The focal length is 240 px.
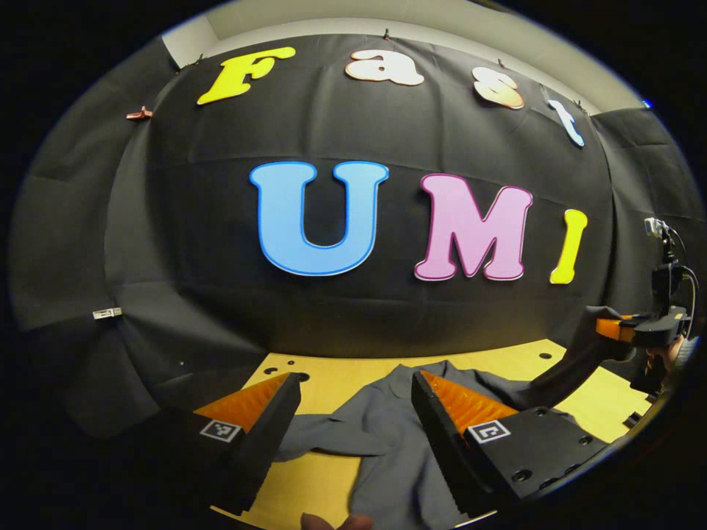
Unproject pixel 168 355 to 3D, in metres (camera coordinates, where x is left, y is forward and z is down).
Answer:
(0.571, 0.504, 0.311)

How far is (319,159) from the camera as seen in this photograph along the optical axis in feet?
1.714

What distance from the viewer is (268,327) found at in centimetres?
65.6

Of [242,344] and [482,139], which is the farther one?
[242,344]

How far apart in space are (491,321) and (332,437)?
1.917 feet

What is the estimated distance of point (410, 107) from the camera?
500mm

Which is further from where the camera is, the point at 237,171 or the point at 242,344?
the point at 242,344

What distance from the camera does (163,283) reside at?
529 millimetres

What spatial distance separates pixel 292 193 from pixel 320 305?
33.7 centimetres

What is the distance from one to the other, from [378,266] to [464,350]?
0.445 metres

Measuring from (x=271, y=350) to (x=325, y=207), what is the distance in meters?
0.535

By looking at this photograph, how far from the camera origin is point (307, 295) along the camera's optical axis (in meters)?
0.611

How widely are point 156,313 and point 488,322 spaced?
1.014m

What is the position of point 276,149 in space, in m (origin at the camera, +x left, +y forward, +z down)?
(0.194, 0.507, -0.333)

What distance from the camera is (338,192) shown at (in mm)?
542

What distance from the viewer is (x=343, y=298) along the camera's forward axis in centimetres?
61.5

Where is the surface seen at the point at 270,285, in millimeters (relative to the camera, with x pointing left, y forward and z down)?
(220, 595, 62)

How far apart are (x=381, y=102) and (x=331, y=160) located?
9.88 inches

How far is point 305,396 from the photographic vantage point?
1.624 ft

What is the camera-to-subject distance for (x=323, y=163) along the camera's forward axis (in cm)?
52.5
